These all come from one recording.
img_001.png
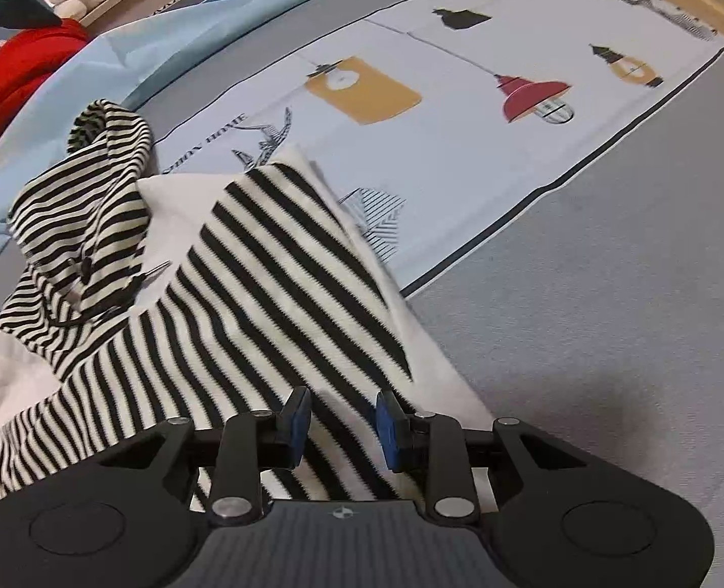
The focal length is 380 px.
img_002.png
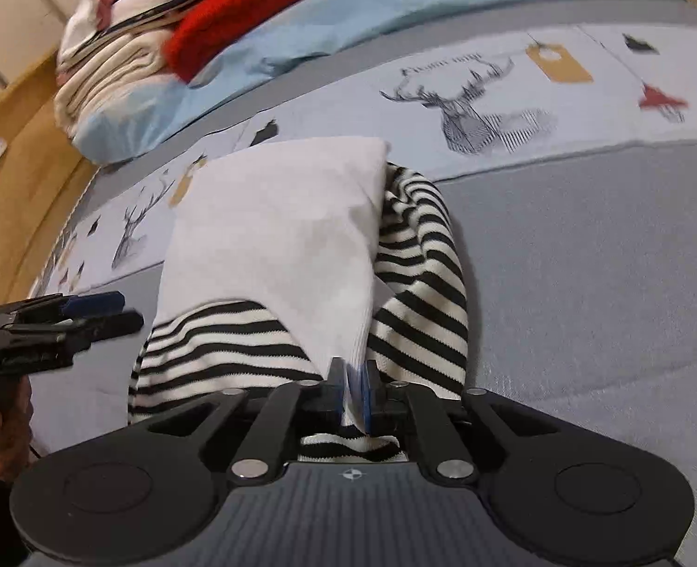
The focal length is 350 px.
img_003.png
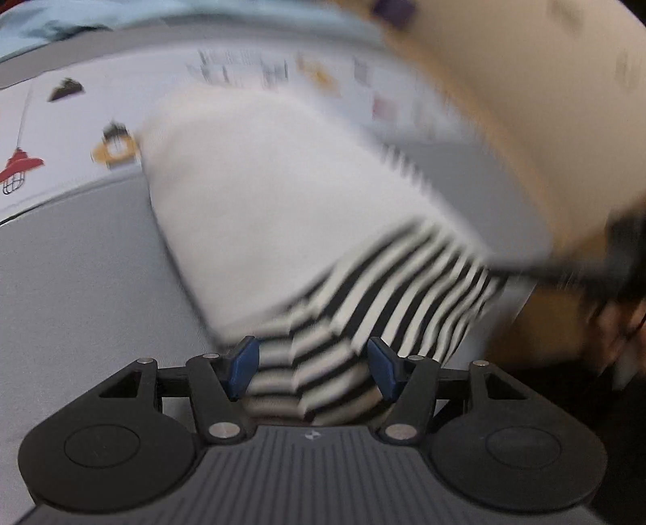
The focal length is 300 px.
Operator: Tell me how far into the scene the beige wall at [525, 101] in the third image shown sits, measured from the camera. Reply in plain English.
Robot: The camera is 0.835 meters from the beige wall at [525, 101] in the third image shown.
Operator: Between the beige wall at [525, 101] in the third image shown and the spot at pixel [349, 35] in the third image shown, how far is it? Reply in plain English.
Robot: I get 0.739 meters.
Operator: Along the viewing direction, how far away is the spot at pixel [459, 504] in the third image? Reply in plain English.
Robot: The depth is 0.036 meters.
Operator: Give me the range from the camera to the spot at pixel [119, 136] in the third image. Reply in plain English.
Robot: About 0.257 meters.
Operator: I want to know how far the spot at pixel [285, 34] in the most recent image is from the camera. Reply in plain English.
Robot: Estimated at 0.535 meters.
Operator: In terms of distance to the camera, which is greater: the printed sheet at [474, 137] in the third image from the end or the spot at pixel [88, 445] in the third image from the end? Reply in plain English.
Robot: That would be the printed sheet at [474, 137] in the third image from the end.
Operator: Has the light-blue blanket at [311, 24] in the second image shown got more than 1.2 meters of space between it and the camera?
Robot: No.
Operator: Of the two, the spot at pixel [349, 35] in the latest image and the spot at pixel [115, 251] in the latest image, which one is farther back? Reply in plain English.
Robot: The spot at pixel [349, 35] in the latest image is farther.
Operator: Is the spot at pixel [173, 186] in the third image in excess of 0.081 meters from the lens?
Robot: Yes.
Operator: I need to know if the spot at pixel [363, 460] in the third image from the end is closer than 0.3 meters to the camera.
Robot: Yes.
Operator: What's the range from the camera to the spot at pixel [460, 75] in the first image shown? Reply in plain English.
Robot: It's about 0.274 meters away.
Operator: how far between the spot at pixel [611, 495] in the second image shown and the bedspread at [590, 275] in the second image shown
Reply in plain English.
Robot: Best guess: 0.207 meters.
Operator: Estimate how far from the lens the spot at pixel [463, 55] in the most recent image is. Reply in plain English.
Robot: Roughly 0.939 meters from the viewpoint.
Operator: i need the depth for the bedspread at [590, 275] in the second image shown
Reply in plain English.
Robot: I'd estimate 0.201 meters.
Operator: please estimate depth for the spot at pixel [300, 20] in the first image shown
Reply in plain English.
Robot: Roughly 0.405 meters from the viewpoint.
